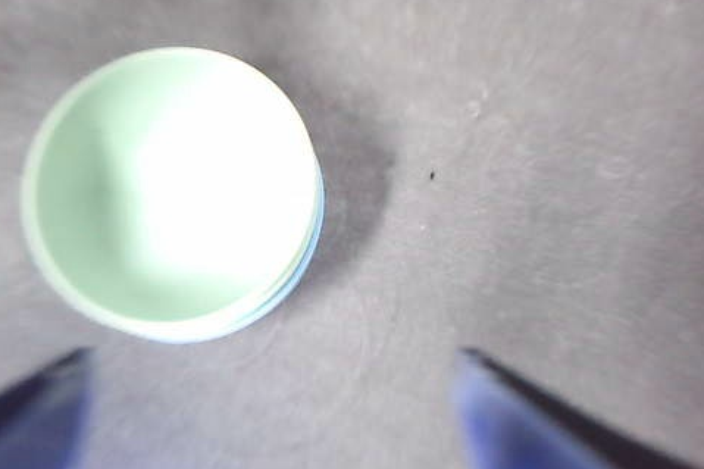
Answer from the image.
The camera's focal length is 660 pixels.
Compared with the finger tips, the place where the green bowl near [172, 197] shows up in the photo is higher.
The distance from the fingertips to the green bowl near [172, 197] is 258mm.
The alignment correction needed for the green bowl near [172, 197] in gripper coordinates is 60mm left and 45mm down.
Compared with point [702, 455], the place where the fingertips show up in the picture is higher.
